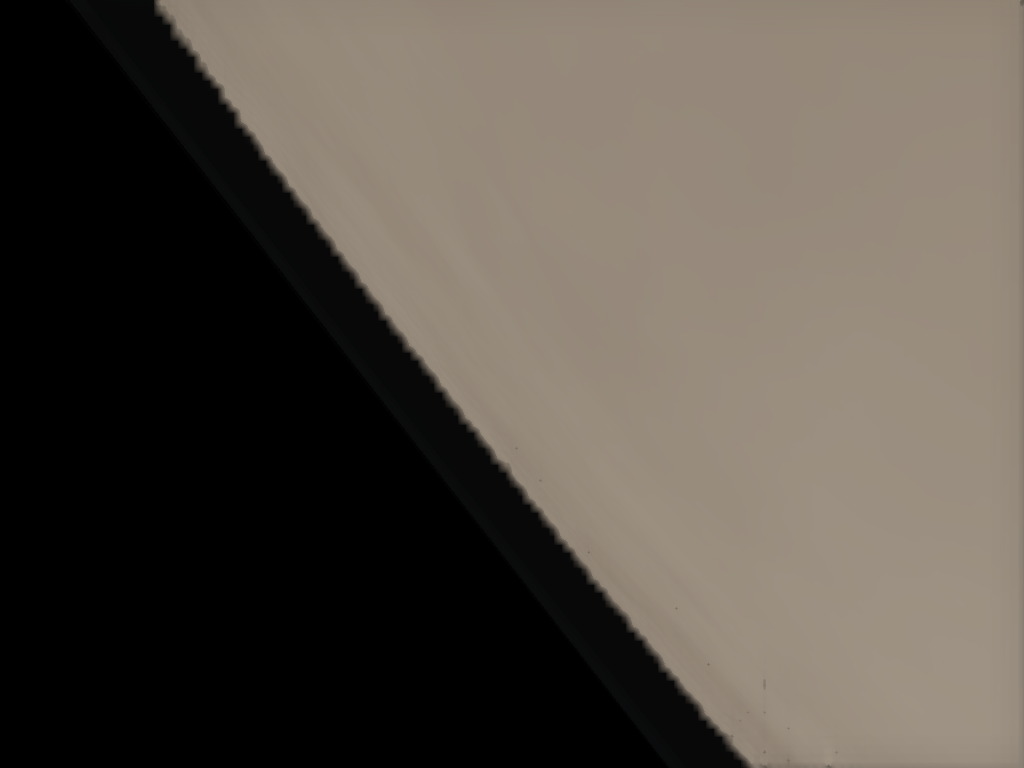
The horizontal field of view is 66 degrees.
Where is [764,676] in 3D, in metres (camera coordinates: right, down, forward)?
(0.117, 0.135, 0.363)

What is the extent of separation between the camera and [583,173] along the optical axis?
6.36 inches

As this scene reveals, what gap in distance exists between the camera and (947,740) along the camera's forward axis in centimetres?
20.4

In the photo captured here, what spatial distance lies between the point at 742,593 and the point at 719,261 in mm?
188

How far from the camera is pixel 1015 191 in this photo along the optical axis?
0.077 meters

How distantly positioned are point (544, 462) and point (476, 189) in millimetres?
310

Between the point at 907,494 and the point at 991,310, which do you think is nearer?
the point at 991,310

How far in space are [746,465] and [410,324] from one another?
500mm

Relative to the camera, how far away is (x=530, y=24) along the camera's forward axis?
0.455 feet

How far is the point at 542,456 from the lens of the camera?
0.511 meters

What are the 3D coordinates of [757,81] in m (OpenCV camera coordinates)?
(0.031, -0.038, 0.098)

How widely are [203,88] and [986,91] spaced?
0.250 ft

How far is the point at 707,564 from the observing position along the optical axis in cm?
30.8

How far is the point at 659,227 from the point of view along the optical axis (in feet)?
0.487

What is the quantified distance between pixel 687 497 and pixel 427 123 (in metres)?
0.146

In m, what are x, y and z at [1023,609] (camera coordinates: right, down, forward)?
(0.084, 0.037, 0.129)

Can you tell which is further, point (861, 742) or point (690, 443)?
point (861, 742)

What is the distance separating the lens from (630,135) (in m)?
0.135

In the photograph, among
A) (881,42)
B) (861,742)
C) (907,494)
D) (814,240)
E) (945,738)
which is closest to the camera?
(881,42)

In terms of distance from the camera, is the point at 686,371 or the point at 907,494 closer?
the point at 907,494

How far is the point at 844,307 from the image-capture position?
0.377 ft

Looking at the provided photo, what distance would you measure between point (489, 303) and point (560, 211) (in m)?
0.144

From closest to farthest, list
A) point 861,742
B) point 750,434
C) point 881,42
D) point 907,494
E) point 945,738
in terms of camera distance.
point 881,42 < point 907,494 < point 750,434 < point 945,738 < point 861,742
